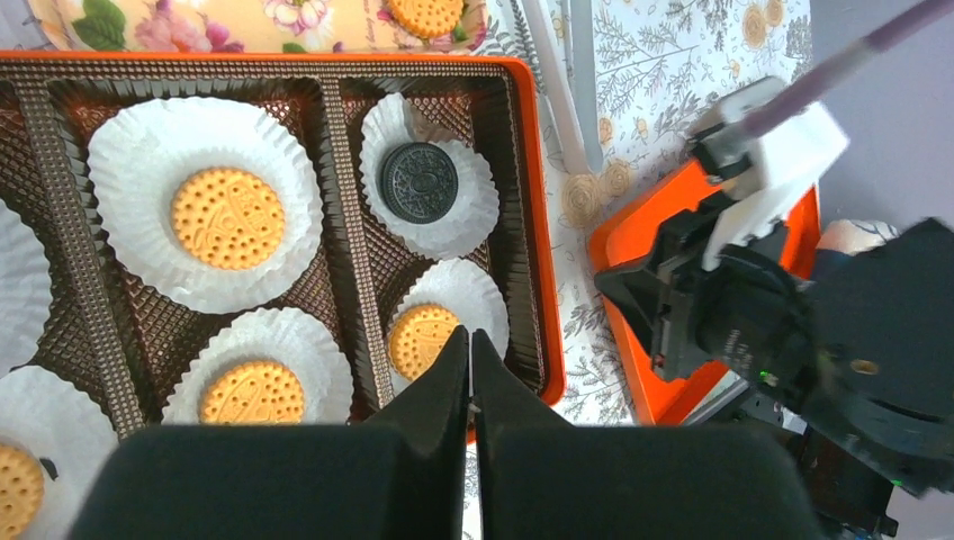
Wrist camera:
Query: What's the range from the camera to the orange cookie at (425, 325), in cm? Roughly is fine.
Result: Estimated at 29 cm.
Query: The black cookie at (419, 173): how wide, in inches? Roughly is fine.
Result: Something like 2 in.
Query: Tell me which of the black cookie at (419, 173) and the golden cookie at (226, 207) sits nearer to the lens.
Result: It looks like the golden cookie is nearer.
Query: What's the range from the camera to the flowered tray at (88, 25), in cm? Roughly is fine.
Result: Approximately 20 cm.
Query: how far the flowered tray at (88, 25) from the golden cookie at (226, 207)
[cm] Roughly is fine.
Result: approx 9 cm
